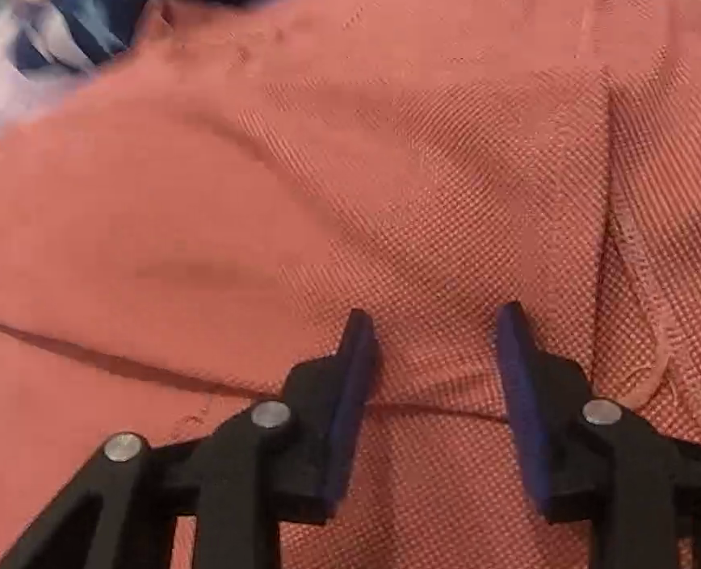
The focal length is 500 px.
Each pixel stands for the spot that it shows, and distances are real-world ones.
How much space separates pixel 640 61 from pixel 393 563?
13.3 cm

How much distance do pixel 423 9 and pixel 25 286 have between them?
0.208 meters

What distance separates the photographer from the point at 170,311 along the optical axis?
0.494ft

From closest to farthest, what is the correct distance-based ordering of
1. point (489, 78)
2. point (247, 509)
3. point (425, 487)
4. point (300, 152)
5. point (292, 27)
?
point (247, 509)
point (425, 487)
point (489, 78)
point (300, 152)
point (292, 27)

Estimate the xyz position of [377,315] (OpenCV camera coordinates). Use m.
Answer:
(0.006, 0.007, 0.118)

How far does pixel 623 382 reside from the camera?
8.8cm

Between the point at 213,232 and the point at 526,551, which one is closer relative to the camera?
the point at 526,551

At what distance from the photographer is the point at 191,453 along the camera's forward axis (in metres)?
0.082

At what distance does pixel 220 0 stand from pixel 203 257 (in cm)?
16.1

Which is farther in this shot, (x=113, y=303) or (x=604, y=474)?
(x=113, y=303)

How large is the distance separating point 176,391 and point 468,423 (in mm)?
85

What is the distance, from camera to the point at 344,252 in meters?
0.128

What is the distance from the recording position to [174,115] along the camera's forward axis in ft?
0.627

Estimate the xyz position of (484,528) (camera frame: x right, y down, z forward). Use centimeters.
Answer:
(2.4, 5.0, 8.9)

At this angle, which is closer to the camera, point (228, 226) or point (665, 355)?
point (665, 355)

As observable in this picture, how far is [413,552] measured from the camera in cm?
9.2

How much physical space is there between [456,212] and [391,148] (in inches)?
1.17

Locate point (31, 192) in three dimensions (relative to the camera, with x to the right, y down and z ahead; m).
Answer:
(-0.180, -0.041, 0.232)

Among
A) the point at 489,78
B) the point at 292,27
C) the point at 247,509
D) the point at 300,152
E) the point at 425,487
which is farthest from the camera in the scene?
the point at 292,27

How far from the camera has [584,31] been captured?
0.379 ft

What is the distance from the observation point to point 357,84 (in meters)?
0.147

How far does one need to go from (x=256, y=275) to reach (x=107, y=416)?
2.88 inches

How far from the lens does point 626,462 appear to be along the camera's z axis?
64 mm
